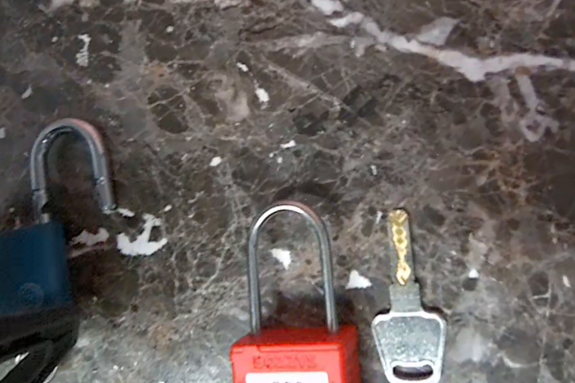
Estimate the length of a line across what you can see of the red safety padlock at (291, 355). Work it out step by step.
True span ≈ 4.0 cm
Endpoints: (231, 360), (357, 351)
Span in pixels = √((357 − 231)² + (360 − 351)²) = 126 px
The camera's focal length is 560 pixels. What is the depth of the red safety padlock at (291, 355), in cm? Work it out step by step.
Distance = focal length × true span ÷ span in pixels = 560 × 4.0 ÷ 126 = 17.8 cm
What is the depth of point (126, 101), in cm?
21.8
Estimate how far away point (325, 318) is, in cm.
19.1
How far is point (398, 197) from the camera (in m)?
0.187
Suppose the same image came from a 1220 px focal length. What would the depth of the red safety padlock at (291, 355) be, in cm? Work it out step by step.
Distance = focal length × true span ÷ span in pixels = 1220 × 4.0 ÷ 126 = 38.7 cm
